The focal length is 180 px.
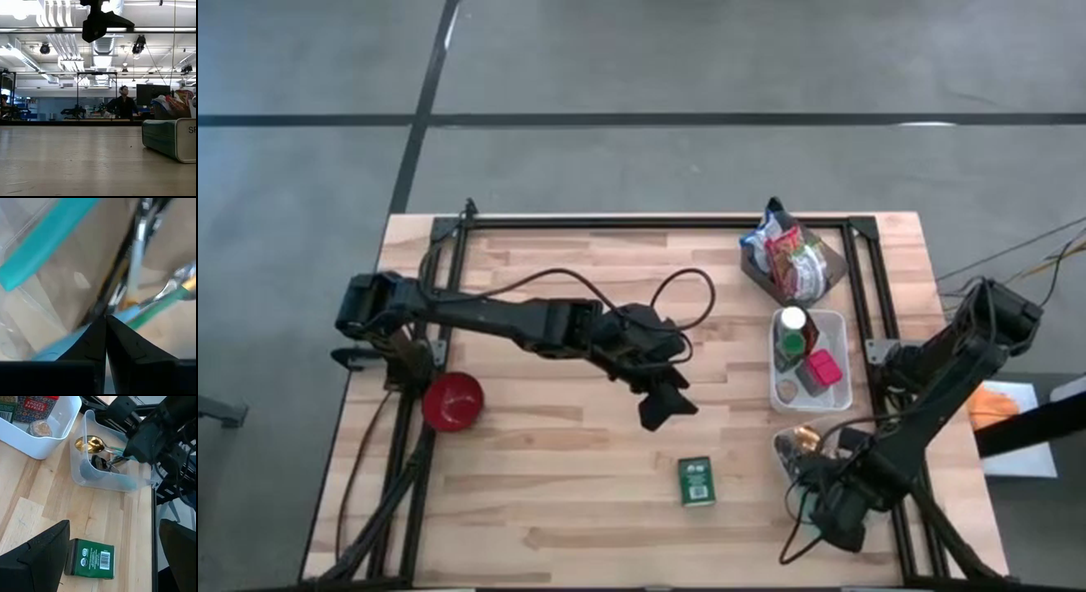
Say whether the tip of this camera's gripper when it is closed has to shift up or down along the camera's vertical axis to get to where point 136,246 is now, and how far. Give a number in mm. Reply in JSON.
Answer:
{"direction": "up", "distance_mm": 53}

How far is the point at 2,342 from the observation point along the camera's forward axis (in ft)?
0.58

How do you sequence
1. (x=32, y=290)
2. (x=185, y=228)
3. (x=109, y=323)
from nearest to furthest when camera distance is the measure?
(x=109, y=323)
(x=185, y=228)
(x=32, y=290)

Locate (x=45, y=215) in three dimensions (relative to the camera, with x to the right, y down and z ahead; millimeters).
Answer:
(-37, -56, 120)

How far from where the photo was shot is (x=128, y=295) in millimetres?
146

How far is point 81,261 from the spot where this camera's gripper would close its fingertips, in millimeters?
54

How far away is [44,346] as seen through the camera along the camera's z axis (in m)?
0.18

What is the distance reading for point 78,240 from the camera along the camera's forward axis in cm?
12.7

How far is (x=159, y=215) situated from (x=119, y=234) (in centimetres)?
2.8

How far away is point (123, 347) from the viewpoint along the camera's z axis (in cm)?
7.2

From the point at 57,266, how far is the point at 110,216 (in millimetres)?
53

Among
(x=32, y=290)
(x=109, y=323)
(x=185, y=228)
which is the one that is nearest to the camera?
(x=109, y=323)

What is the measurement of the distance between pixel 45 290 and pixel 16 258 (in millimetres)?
34

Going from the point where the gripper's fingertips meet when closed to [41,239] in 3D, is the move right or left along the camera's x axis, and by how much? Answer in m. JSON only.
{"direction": "left", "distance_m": 0.046}

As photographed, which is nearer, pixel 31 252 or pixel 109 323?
pixel 109 323

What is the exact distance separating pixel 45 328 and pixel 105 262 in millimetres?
86

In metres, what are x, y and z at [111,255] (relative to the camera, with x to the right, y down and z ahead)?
(0.010, -0.030, 0.131)

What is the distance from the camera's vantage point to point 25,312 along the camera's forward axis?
0.16 m

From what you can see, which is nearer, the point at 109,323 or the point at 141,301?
the point at 109,323

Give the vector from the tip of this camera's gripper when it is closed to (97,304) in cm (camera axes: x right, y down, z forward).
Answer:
(-0.7, -1.0, 4.2)

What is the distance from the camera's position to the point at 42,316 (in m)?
0.16

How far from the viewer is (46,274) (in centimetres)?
14.1

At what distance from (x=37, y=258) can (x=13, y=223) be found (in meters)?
0.03

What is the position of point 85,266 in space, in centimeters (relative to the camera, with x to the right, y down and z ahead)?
(-1.0, -2.2, 13.7)

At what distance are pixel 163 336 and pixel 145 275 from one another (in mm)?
63

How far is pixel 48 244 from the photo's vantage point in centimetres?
12.2

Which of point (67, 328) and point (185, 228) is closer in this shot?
point (185, 228)
